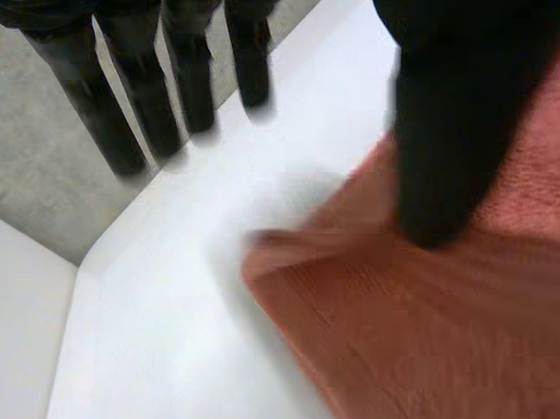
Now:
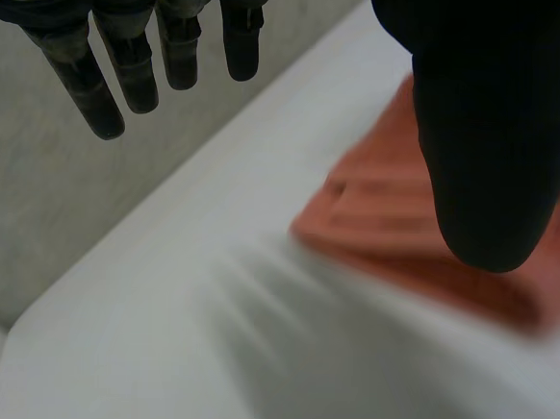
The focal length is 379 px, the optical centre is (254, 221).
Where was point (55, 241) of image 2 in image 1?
[120, 188]
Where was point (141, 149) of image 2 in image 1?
[212, 75]
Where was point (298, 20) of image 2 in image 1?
out of view
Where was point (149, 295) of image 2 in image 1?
[253, 234]
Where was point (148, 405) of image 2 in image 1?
[291, 392]
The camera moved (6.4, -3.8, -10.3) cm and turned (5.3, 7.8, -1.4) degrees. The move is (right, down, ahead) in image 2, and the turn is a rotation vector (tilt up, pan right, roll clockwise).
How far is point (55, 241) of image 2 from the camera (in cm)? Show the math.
Same point in image 1: (120, 188)
Lens distortion: small
Without the rotation = (120, 188) rotated by (-5.3, -7.8, 1.4) degrees = (60, 218)
Disparity in y = 218 - 241 = -23 px
Pixels from centre = 218 - 221 = -3 px
Depth = (focal length * move down - pixels from centre * move ahead) / disparity = (379 * (-3.8) - (-3) * (-10.3)) / (-23) = (-1440.2 - 30.9) / (-23) = -1471.1 / (-23) = 64.0 cm
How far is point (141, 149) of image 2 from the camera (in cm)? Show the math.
Same point in image 1: (212, 75)
Lens distortion: small
Without the rotation = (212, 75) rotated by (-5.3, -7.8, 1.4) degrees = (164, 110)
Disparity in y = 110 - 149 = -39 px
Pixels from centre = 110 - 221 = -111 px
Depth = (focal length * move down - pixels from centre * move ahead) / disparity = (379 * (-3.8) - (-111) * (-10.3)) / (-39) = (-1440.2 - 1143.3) / (-39) = -2583.5 / (-39) = 66.2 cm
